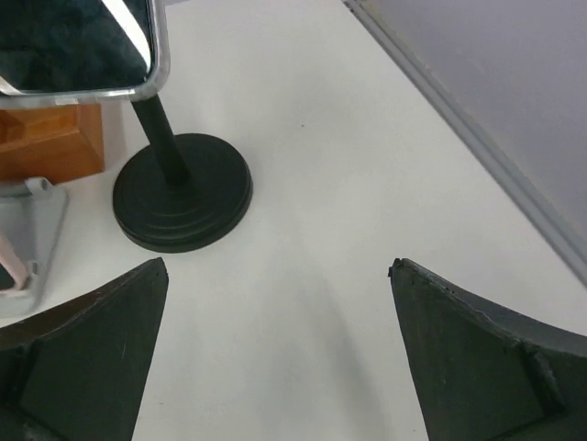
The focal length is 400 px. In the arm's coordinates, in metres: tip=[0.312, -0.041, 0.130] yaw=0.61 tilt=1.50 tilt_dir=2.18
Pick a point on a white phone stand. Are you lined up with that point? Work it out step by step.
White phone stand: at (23, 206)
Where the gripper would land if lowered straight down: (294, 358)
Gap right in the image: about -0.219 m
Gap up in the image: about 0.125 m
Image right, in the arm's axes = (cos(yaw), sin(yaw)) = (cos(0.61), sin(0.61)) = (0.820, 0.573)
Image up, in the arm's axes = (-sin(yaw), cos(yaw)) = (-0.573, 0.820)
Move = gap right * image right + gap up * image up = -0.219 * (0.820, 0.573) + 0.125 * (-0.573, 0.820) = (-0.251, -0.023) m
New position = tip + move = (0.312, -0.041) + (-0.251, -0.023) = (0.061, -0.064) m
Distance to move = sqrt((-0.251)^2 + (-0.023)^2) = 0.252 m
Lined up (within 0.02 m)? 0.252 >= 0.02, so no
